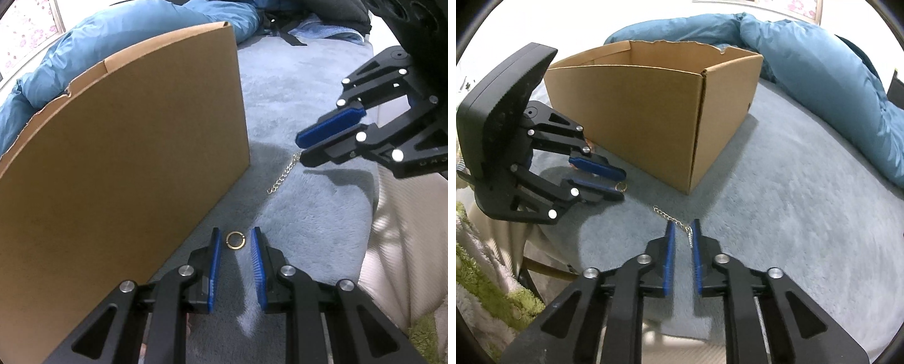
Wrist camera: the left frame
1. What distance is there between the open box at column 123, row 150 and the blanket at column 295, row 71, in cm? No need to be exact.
Around 34 cm.
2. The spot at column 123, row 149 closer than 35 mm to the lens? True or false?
False.
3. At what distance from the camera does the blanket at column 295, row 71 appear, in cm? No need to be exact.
Around 29 cm.
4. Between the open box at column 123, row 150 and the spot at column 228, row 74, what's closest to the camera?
The open box at column 123, row 150.
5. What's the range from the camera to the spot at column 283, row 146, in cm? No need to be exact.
Around 17 cm.
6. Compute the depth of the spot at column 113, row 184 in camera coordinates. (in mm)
Around 67 mm.
